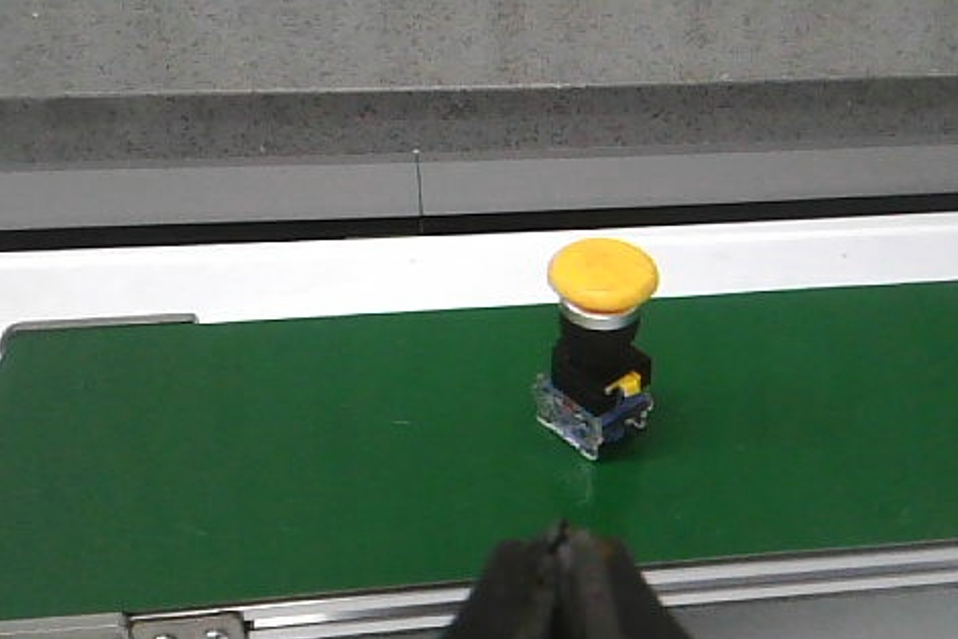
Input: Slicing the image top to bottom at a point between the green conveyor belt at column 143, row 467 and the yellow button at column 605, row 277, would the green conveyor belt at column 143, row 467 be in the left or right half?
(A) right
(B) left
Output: B
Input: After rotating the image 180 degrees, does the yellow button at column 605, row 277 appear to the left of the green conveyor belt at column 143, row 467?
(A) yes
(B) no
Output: A
